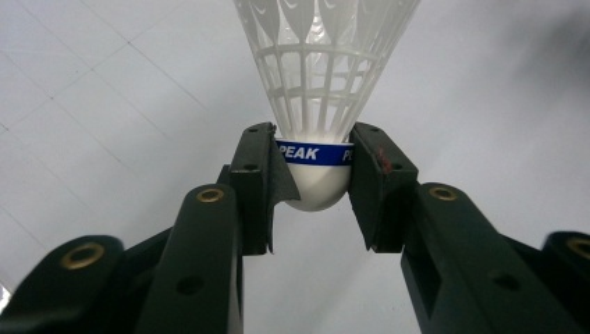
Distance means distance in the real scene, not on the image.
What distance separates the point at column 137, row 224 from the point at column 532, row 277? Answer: The distance separating the point at column 137, row 224 and the point at column 532, row 277 is roughly 180 millimeters.
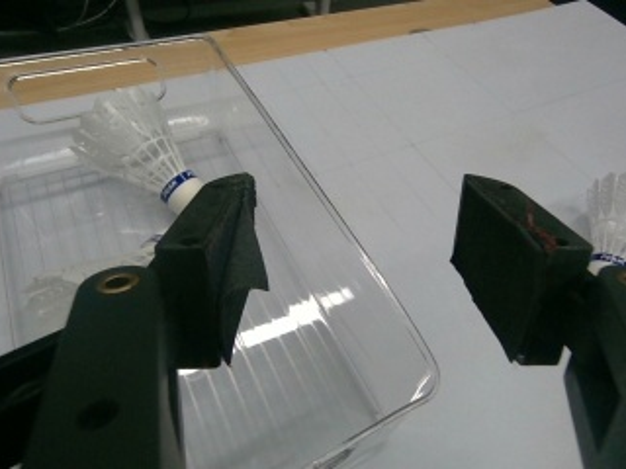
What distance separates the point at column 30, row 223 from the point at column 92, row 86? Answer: The distance separating the point at column 30, row 223 and the point at column 92, row 86 is roughly 142 millimeters.
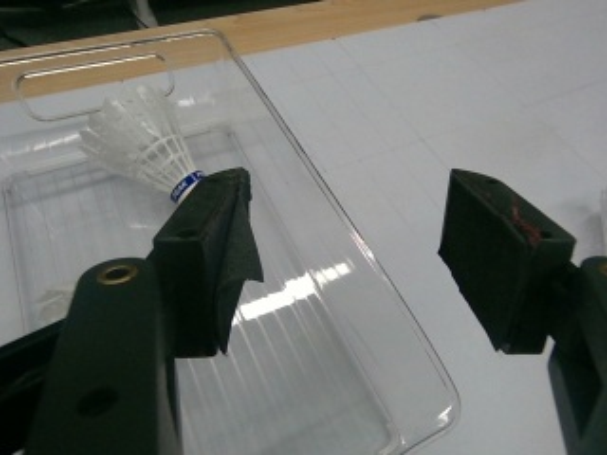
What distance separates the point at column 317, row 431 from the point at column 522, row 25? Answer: The distance separating the point at column 317, row 431 and the point at column 522, row 25 is roughly 478 millimeters.
